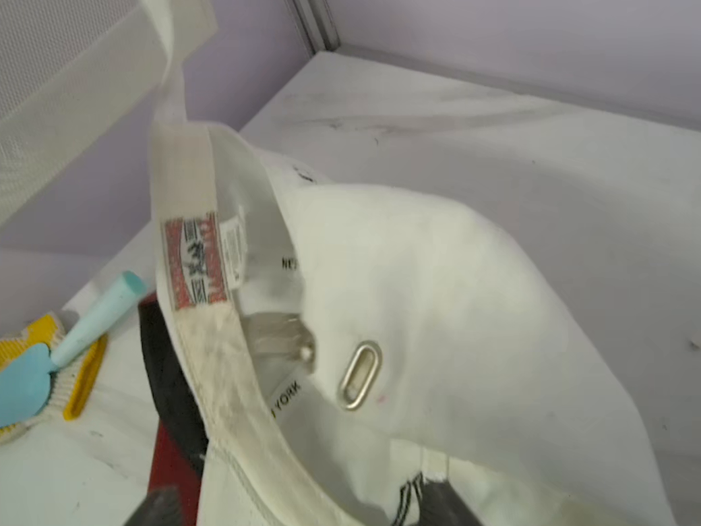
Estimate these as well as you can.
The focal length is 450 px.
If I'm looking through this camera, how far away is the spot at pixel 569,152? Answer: ~34.2 centimetres
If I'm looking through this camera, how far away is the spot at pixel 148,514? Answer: ~8.0 centimetres
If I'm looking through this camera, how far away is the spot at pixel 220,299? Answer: ~19.4 centimetres
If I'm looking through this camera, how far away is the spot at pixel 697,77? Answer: ~32.3 centimetres
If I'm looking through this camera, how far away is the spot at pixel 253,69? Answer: ~52.8 centimetres
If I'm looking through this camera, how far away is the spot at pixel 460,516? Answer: ~8.5 centimetres
